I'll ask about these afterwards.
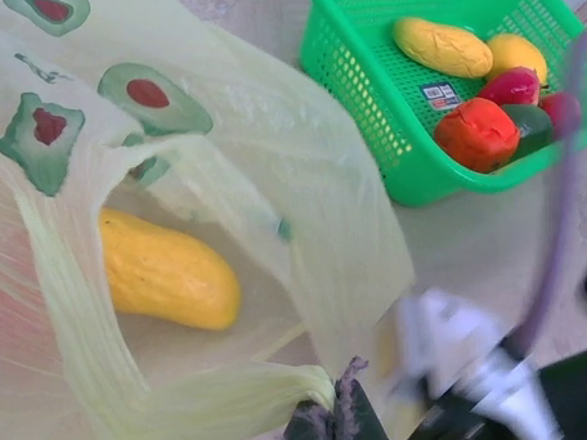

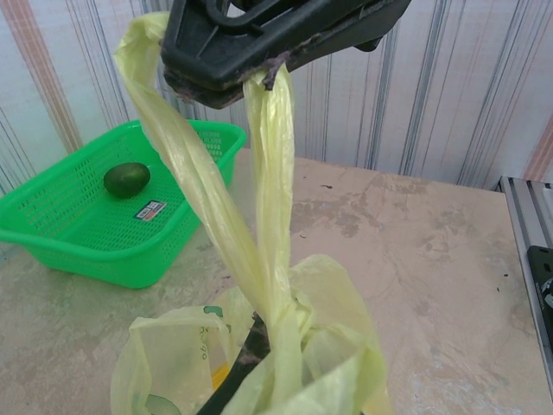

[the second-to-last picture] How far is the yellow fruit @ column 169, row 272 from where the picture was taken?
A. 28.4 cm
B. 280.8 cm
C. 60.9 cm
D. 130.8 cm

A

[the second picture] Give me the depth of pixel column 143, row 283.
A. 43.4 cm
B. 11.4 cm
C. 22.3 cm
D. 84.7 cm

A

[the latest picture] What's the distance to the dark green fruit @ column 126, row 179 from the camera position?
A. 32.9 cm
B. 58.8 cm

B

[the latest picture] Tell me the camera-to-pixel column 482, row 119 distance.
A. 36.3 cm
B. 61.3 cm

B

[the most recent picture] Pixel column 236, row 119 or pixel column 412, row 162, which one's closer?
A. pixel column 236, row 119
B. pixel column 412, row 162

B

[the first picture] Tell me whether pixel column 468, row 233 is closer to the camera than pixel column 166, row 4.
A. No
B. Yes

A

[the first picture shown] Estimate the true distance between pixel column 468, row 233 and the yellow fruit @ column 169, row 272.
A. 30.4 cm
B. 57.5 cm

A

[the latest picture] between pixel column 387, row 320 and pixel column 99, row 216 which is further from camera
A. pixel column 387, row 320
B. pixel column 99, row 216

B

